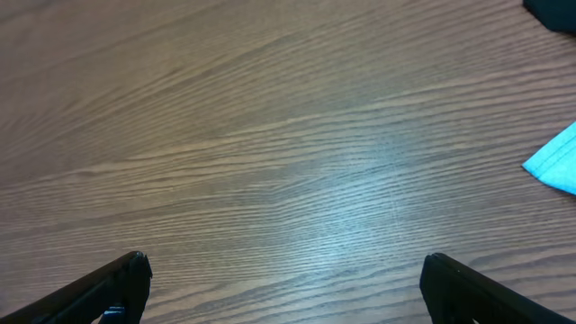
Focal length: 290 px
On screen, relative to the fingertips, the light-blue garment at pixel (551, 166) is higher.
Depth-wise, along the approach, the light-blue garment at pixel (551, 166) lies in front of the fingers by 147 millimeters.
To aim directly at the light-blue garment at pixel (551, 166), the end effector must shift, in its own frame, down.
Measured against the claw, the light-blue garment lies right.
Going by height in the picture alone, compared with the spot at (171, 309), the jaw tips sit higher.
